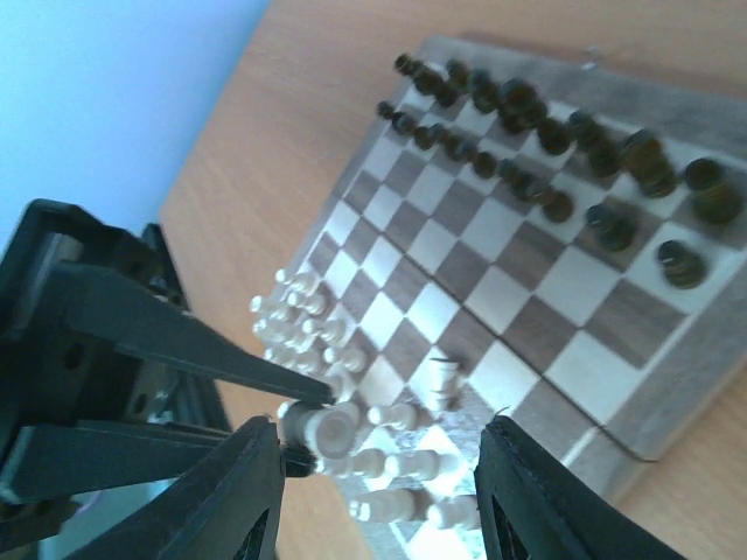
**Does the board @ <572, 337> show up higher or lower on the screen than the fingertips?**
higher

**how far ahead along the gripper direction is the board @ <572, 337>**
4.3 inches

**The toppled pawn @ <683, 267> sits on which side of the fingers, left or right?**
right

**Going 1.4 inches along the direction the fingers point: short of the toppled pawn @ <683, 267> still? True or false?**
true

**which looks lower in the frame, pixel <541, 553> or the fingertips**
pixel <541, 553>

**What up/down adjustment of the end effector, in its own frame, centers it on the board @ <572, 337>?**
down by 1.7 inches

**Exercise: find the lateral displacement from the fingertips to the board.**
right by 3.5 inches

